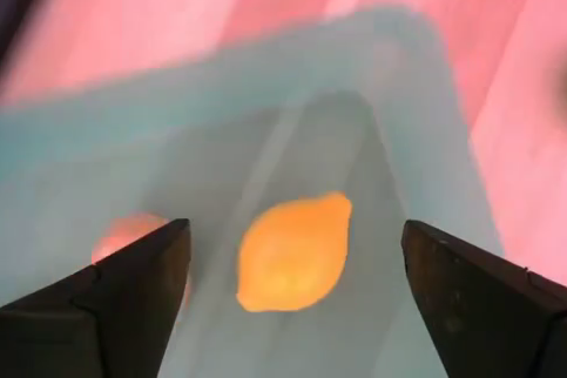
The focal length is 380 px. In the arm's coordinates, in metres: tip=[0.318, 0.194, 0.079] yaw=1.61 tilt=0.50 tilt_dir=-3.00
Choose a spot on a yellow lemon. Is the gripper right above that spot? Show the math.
Yellow lemon: at (294, 252)
Where the gripper would land: (296, 234)
Offset right in the picture ≈ -0.001 m
Offset up in the picture ≈ -0.007 m
Picture right, in the arm's axes = (cos(yaw), sin(yaw)) = (cos(1.61), sin(1.61)) = (-0.039, 0.999)
Picture up, in the arm's axes = (-sin(yaw), cos(yaw)) = (-0.999, -0.039)
Move = offset right × picture right + offset up × picture up = -0.001 × (-0.039, 0.999) + (-0.007) × (-0.999, -0.039) = (0.007, -0.001) m
Target = tip + move = (0.318, 0.194) + (0.007, -0.001) = (0.325, 0.193) m
Distance to move = √(0.007² + (-0.001)²) = 0.007 m
Lined up (within 0.02 m)? 0.007 < 0.02, so yes
